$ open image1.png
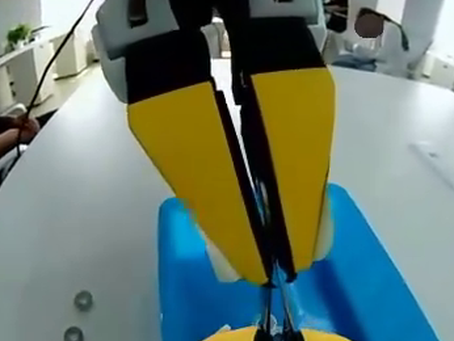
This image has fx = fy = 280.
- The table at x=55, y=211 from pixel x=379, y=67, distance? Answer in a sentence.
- The actual distance between the table at x=55, y=211 and pixel x=379, y=67 is close to 225.9 cm.
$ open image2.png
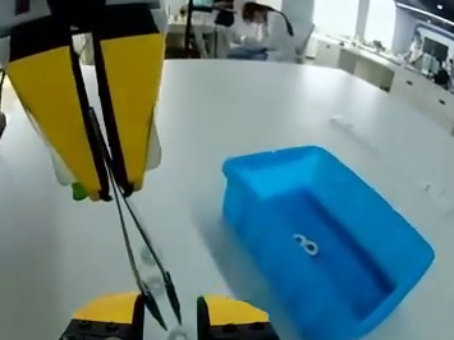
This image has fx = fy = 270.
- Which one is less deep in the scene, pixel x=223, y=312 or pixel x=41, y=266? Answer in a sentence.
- Of pixel x=223, y=312 and pixel x=41, y=266, the shallower in depth is pixel x=223, y=312.
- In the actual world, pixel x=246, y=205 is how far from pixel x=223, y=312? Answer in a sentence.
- The segment joining pixel x=246, y=205 and pixel x=223, y=312 has a length of 11.7 cm.
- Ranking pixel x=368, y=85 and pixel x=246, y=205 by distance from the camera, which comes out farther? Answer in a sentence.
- Of pixel x=368, y=85 and pixel x=246, y=205, the more remote from the camera is pixel x=368, y=85.
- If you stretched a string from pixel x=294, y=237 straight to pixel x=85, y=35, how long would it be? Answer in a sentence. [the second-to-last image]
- Going straight from pixel x=294, y=237 to pixel x=85, y=35 covers 450.2 cm.
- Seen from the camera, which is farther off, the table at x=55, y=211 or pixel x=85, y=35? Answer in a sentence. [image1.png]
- For the table at x=55, y=211 versus pixel x=85, y=35, the deeper object is pixel x=85, y=35.
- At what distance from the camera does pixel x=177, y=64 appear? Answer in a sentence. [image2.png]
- Pixel x=177, y=64 is at a depth of 68.5 cm.
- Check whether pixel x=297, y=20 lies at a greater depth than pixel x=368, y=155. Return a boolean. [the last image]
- True
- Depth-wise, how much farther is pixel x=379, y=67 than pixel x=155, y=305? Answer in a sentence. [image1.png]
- Measured from the camera, pixel x=379, y=67 sits behind pixel x=155, y=305 by 168.0 cm.
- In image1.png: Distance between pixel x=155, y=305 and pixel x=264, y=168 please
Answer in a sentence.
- Pixel x=264, y=168 lies at a distance from pixel x=155, y=305 of about 14.1 cm.
